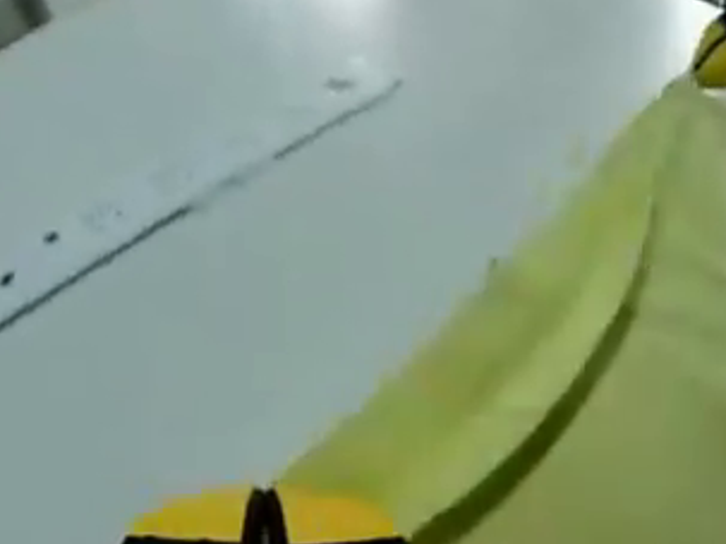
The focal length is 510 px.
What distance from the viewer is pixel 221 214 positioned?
0.764ft

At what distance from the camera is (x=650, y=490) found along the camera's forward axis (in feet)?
0.414

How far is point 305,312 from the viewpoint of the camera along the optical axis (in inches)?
7.44

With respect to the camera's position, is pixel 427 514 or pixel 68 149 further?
pixel 68 149

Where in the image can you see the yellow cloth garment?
(696,427)

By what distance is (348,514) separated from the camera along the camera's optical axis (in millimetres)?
94

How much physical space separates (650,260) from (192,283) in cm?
19.2

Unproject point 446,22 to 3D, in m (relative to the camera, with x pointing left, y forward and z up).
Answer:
(-0.077, 0.382, 0.202)

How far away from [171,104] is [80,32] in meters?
0.334

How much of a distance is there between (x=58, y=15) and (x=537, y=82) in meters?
1.964

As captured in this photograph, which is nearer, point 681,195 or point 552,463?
point 552,463

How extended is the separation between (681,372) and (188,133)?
28.4 cm

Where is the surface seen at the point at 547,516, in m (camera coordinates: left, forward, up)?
(-0.055, 0.125, -0.067)

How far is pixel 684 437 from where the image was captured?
13.6 cm

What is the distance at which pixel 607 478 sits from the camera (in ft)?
0.431

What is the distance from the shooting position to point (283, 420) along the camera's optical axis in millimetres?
159

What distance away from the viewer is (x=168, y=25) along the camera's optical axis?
45.8 centimetres
